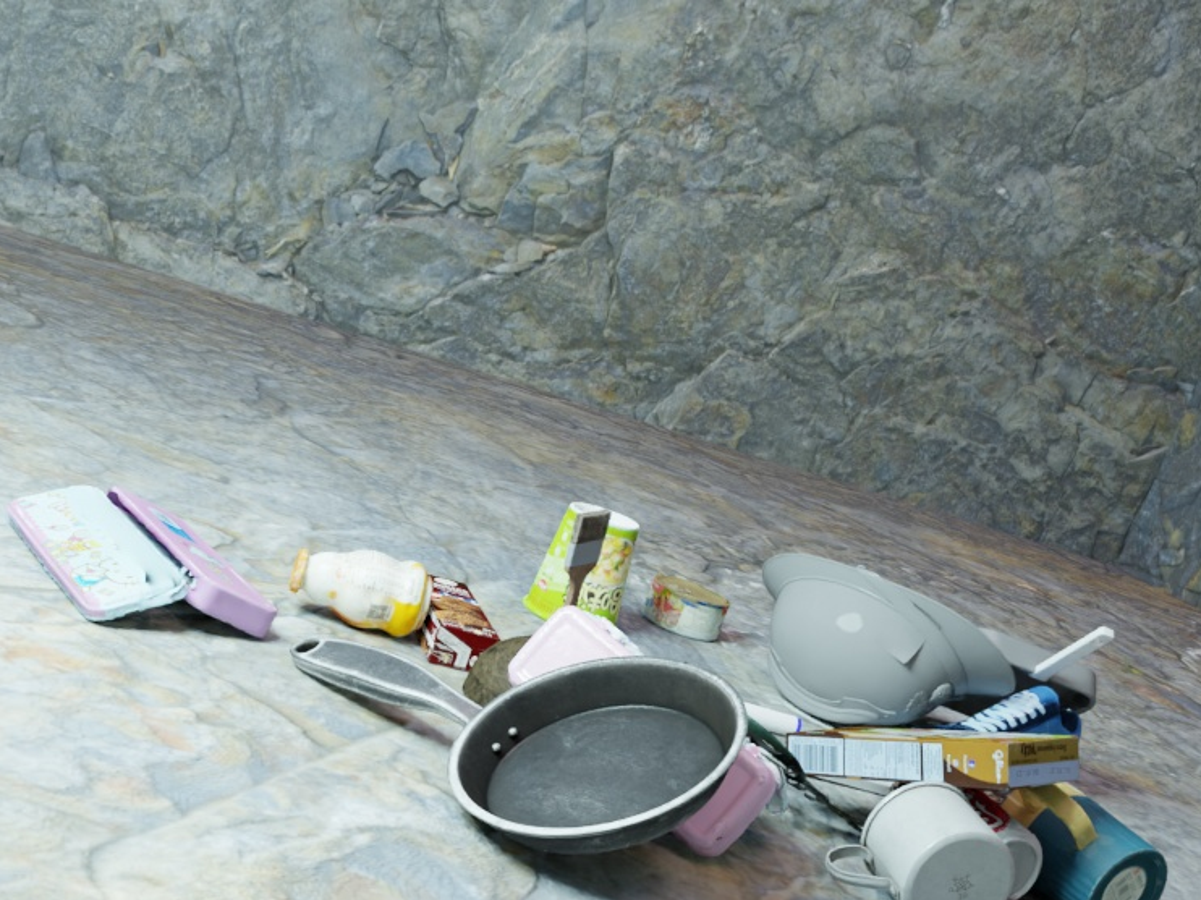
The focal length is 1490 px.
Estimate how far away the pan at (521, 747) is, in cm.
96.8
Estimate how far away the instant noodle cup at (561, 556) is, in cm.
142.7
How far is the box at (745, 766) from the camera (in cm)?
103.7
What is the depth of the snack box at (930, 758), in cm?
109.5
